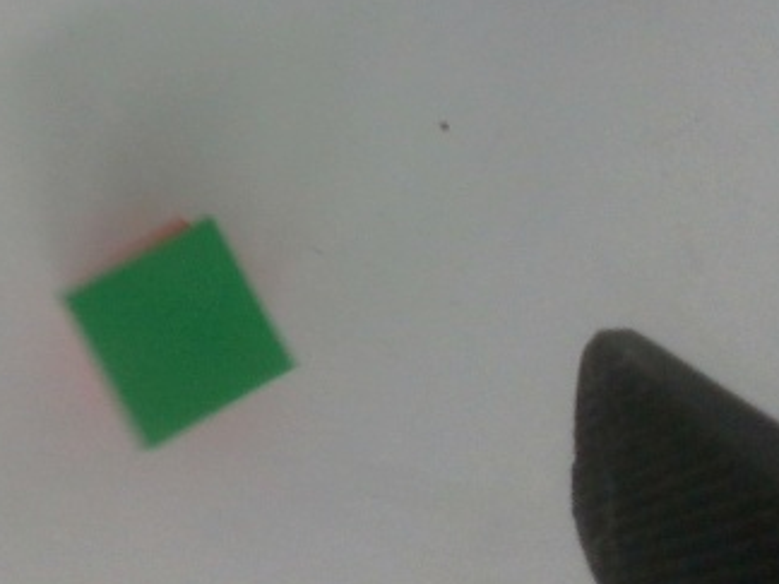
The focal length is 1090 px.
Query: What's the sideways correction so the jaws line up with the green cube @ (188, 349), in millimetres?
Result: 13 left
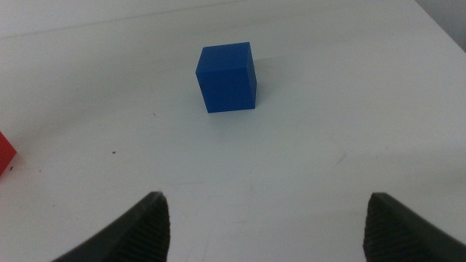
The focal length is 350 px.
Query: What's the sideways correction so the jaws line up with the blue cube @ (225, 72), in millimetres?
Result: 28 left
